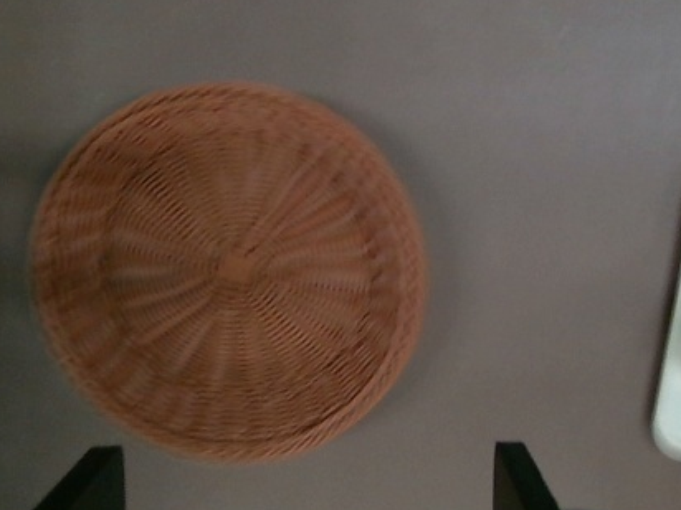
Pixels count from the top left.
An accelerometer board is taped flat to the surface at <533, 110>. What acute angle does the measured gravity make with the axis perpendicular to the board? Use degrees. 0 deg
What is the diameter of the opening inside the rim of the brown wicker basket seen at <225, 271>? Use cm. 27.4 cm
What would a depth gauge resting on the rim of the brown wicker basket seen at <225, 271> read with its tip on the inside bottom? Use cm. 4.2 cm
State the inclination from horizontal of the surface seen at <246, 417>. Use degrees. 48 deg
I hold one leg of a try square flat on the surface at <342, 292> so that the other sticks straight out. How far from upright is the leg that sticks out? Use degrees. 5 deg
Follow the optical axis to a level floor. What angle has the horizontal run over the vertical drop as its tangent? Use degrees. 15 deg
